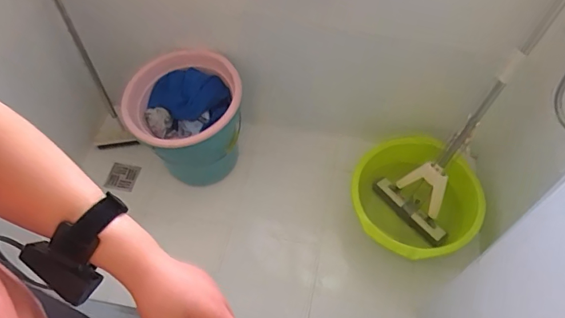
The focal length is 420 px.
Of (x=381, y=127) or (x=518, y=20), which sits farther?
(x=381, y=127)

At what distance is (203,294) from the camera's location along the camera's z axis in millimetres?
399

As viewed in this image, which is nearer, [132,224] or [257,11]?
[132,224]

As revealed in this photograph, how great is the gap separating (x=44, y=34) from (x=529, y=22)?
134.1 centimetres

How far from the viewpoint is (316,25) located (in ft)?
4.452

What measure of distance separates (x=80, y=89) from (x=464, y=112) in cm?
121.1

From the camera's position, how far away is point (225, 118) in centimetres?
135.9

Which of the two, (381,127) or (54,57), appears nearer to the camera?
(54,57)

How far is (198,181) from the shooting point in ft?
4.562

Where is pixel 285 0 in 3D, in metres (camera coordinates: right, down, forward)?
(0.011, -0.493, 1.335)

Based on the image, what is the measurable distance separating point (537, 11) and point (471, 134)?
1.166ft

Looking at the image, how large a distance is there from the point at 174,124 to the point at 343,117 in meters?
0.601

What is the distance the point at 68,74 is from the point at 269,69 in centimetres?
64.3

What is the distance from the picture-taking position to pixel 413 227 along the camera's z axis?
1415 millimetres

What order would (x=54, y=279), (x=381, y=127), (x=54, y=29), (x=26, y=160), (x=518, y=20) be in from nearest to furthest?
(x=26, y=160) → (x=54, y=279) → (x=518, y=20) → (x=54, y=29) → (x=381, y=127)

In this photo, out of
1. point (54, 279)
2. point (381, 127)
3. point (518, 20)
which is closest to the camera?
point (54, 279)

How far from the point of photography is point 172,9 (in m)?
1.400

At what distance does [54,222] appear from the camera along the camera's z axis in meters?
0.371

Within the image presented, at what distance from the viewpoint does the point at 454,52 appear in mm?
1175

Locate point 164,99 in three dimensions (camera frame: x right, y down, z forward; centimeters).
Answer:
(-37.8, -19.1, 141.0)

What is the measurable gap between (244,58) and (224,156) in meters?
0.362

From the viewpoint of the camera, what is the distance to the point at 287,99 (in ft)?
5.295

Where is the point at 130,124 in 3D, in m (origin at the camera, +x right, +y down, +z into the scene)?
(-0.451, -0.103, 1.312)
